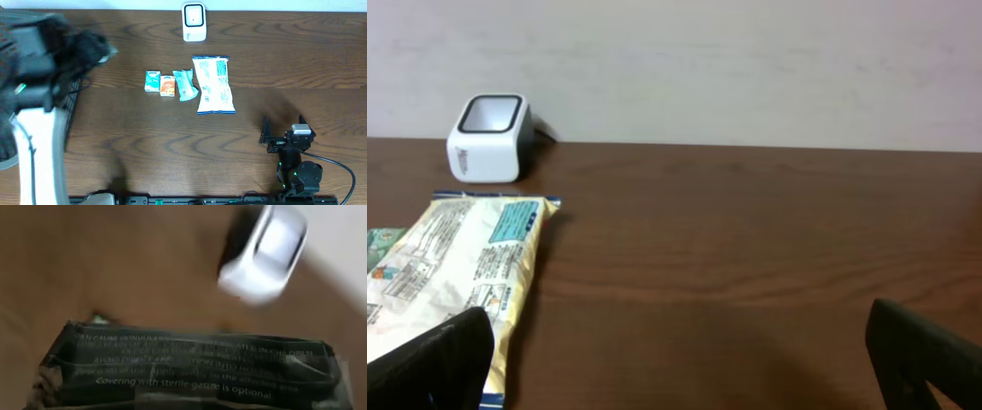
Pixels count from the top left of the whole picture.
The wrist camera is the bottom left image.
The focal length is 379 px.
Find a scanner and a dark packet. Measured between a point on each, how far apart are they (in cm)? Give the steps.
Scanner: pixel (263, 249), depth ≈ 51.7 cm
Dark packet: pixel (194, 387), depth ≈ 7.1 cm
Gap in the image plane ≈ 13.0 cm
Depth gap = 51.7 - 7.1 = 44.6 cm
Total distance = sqrt(gap in the image plane^2 + depth gap^2) = sqrt(13.0^2 + 44.6^2) = 46.5 cm
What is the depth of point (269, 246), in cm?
52.1
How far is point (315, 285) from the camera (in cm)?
68.0
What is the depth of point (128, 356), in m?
0.078
